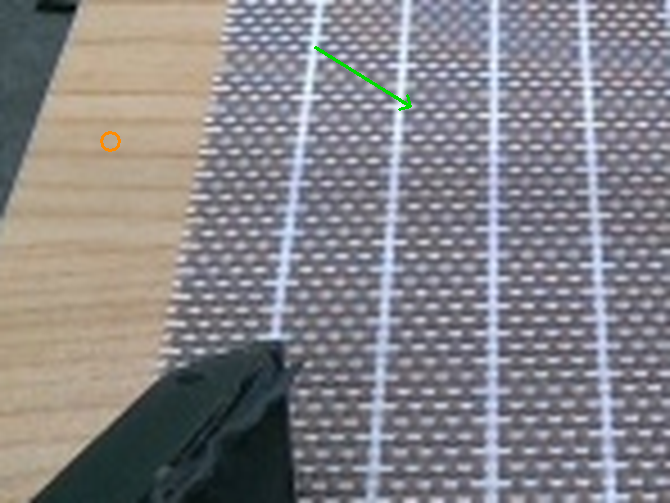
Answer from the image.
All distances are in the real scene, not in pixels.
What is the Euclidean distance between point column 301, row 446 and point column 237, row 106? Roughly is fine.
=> Looks like 5 cm.
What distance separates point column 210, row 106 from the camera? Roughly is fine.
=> Close to 14 cm.
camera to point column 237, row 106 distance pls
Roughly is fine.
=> The depth is 14 cm.
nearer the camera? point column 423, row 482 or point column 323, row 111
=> point column 423, row 482
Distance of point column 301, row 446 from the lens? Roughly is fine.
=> Its depth is about 11 cm.
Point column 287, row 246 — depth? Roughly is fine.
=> Point column 287, row 246 sits about 13 cm away.
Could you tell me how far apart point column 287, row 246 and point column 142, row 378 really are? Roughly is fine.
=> About 2 cm.
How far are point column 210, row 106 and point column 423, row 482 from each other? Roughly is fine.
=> Around 6 cm.
